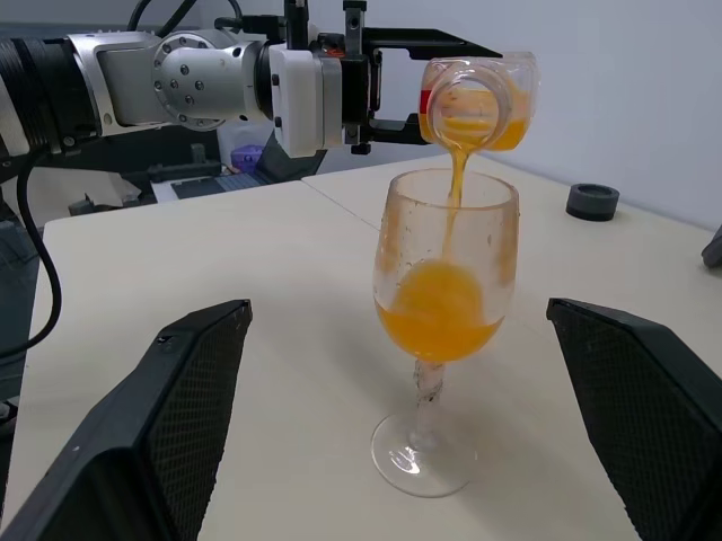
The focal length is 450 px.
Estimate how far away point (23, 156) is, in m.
0.25
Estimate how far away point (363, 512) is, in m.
0.24
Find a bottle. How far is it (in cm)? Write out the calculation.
Pixel: (477, 102)
Edges: (419, 104), (534, 100)
Span in the image = sqrt((534 - 419)^2 + (104 - 100)^2) = 115 px
Actual span: about 5.0 cm
Depth = focal length * actual span / span in the image = 450 * 5.0 / 115 = 19.6 cm
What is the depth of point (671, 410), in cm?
6.4
